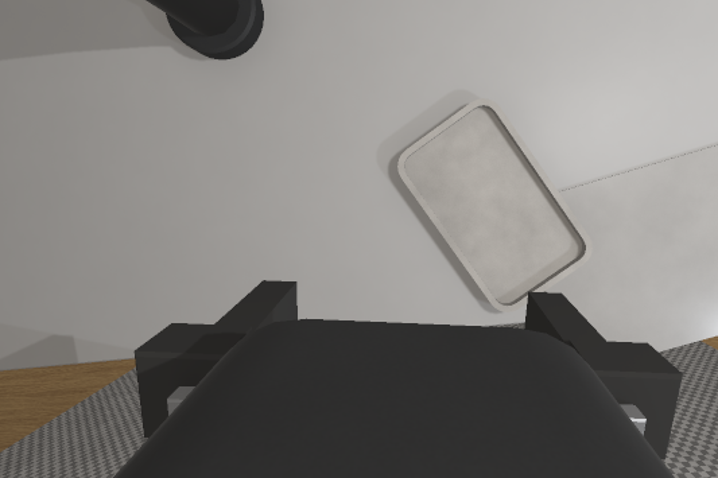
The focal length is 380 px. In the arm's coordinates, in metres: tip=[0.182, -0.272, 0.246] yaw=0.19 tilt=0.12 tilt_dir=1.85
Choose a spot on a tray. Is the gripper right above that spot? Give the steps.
Tray: at (495, 205)
Going straight down, the gripper lands at: (417, 234)
Offset right in the picture ≈ 0.080 m
Offset up in the picture ≈ 0.036 m
Picture right, in the arm's axes = (cos(yaw), sin(yaw)) = (cos(0.19), sin(0.19)) = (0.982, 0.189)
Picture up, in the arm's axes = (-sin(yaw), cos(yaw)) = (-0.189, 0.982)
Move = offset right × picture right + offset up × picture up = 0.080 × (0.982, 0.189) + 0.036 × (-0.189, 0.982) = (0.072, 0.050) m
New position = tip + move = (0.182, -0.272) + (0.072, 0.050) = (0.254, -0.222) m
Length of the move = √(0.072² + 0.050²) = 0.088 m
Lined up (within 0.02 m)? 0.088 ≥ 0.02, so no
